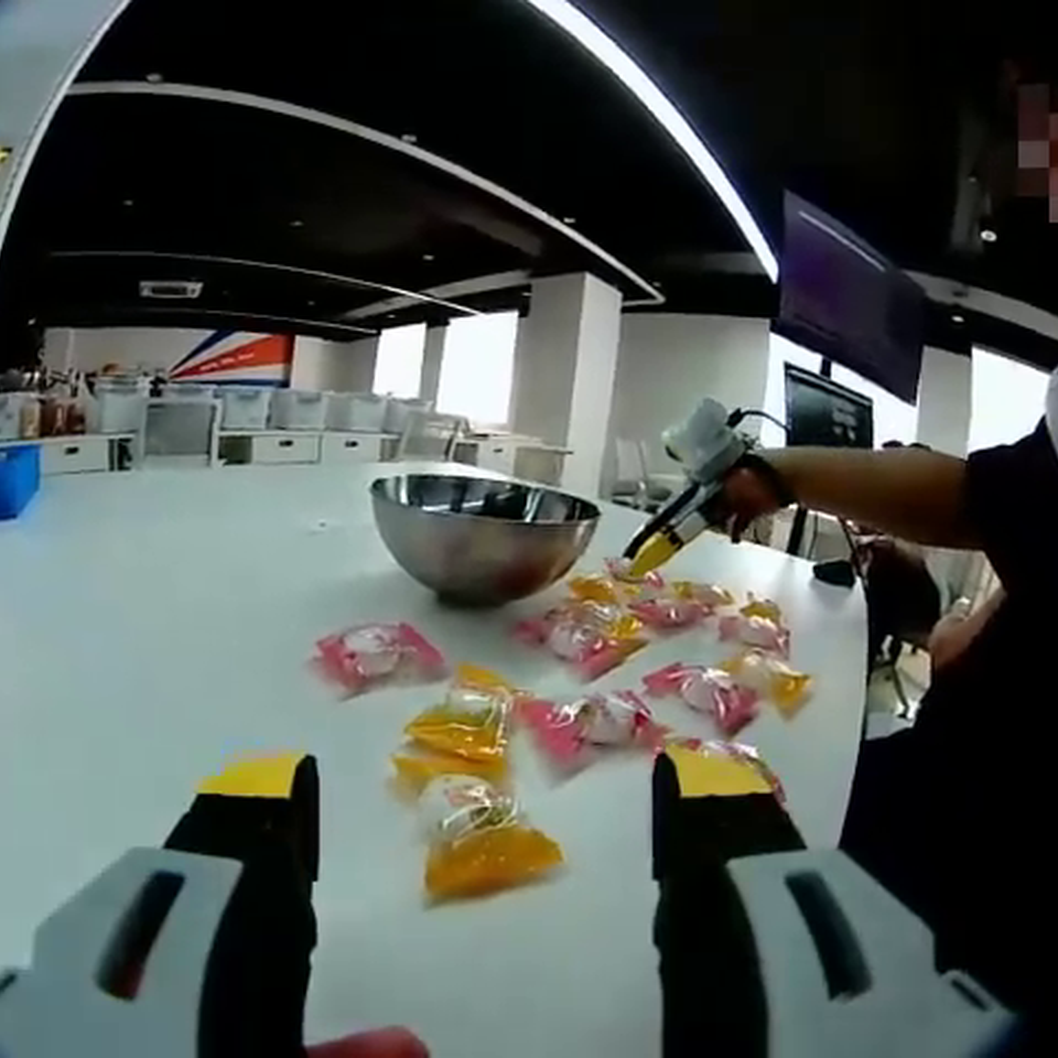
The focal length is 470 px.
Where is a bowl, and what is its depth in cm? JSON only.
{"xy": [488, 541], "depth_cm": 31.4}
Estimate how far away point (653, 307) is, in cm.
467.6
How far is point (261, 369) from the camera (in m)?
6.33
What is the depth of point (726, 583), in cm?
53.7
